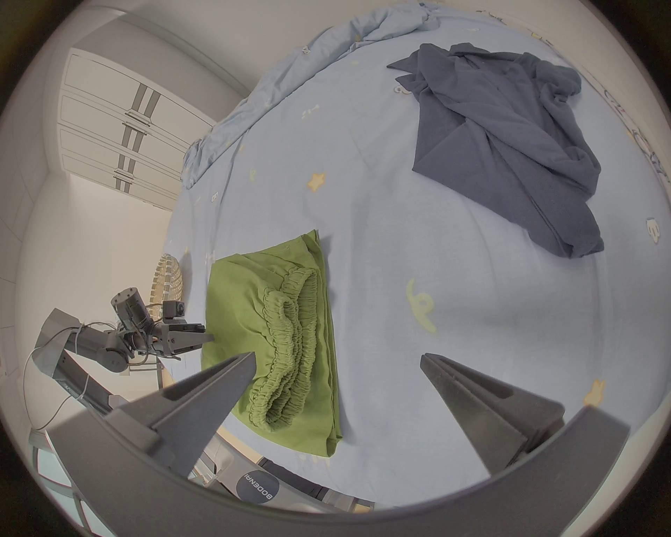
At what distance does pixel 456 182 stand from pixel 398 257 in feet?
0.33

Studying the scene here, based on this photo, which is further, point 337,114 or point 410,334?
point 337,114

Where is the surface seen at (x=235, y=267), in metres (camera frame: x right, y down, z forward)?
(-0.127, -0.002, 0.211)

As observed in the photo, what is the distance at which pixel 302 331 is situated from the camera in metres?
0.19

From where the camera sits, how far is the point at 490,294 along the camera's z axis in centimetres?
12.7

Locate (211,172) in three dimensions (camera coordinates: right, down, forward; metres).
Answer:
(-0.531, -0.411, 0.623)

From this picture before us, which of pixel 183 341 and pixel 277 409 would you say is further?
pixel 183 341

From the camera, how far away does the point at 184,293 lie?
477mm

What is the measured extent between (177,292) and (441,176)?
2.259 ft

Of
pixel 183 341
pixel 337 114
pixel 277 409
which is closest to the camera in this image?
pixel 277 409

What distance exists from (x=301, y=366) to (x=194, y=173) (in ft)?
3.53

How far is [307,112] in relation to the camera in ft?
1.12

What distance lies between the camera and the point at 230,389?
64 millimetres

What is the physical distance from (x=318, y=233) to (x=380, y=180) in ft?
0.35

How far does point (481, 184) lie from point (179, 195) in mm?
1578

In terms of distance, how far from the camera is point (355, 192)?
222mm

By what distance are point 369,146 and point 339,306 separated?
0.737ft

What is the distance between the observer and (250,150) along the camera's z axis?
443mm

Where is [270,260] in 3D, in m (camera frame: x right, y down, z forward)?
(-0.081, -0.009, 0.219)

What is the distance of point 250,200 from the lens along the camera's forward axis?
35.7 cm

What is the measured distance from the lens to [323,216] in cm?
24.1

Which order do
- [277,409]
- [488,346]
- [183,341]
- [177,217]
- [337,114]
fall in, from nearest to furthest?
[488,346]
[277,409]
[183,341]
[337,114]
[177,217]

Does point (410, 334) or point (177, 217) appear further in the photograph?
point (177, 217)
